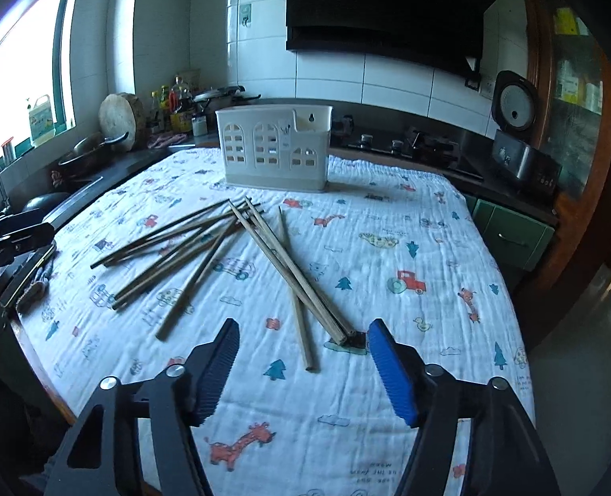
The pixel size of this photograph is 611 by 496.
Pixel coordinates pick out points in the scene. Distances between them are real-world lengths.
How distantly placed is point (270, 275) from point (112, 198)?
17.77 inches

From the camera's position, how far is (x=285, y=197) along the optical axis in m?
0.40

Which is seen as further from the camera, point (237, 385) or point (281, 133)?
point (281, 133)

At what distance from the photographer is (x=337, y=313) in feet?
0.66

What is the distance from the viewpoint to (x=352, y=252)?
285 millimetres

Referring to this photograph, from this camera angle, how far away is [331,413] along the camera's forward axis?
143 mm

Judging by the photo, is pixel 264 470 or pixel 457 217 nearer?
pixel 264 470

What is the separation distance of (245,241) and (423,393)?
10.38 inches

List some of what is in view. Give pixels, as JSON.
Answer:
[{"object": "rice cooker", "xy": [515, 120]}]

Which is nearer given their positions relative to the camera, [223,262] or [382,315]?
[382,315]

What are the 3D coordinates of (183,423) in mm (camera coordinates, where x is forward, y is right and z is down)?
(48, -33, 47)

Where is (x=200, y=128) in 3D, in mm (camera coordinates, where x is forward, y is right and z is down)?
(892, -441, -517)

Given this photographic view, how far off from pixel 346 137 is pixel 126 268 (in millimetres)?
832

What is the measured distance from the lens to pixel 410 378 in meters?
0.07

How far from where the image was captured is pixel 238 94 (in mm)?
1022

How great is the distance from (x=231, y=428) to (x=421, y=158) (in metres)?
0.87

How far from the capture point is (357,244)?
29.7 centimetres

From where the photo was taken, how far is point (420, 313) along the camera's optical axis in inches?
8.46
